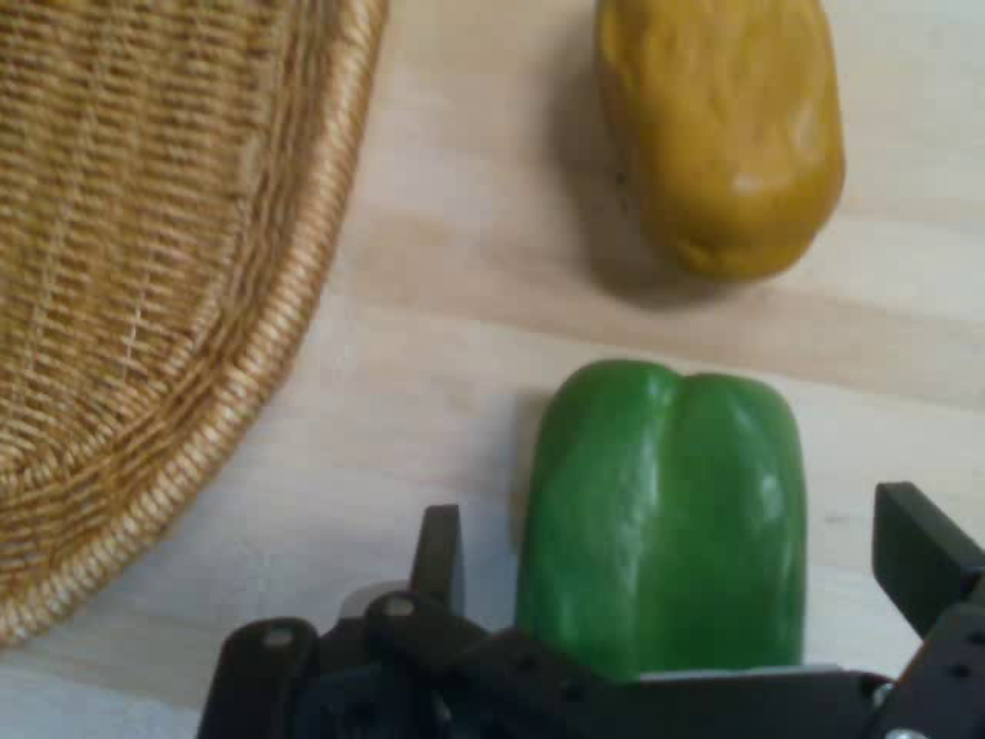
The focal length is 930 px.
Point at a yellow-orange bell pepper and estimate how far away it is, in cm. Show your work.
Pixel: (721, 131)
Opposite edges: (614, 141), (842, 141)
Size in the image = 842 - 614 = 228 px
Real size ≈ 5.3 cm
Distance = focal length * real size / size in the image = 930 * 5.3 / 228 = 21.6 cm
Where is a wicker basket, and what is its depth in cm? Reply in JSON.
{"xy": [139, 277], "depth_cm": 26.2}
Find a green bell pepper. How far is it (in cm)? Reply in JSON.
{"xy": [665, 516], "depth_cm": 19.9}
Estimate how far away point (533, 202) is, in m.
0.267
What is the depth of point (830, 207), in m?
0.227
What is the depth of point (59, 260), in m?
0.265
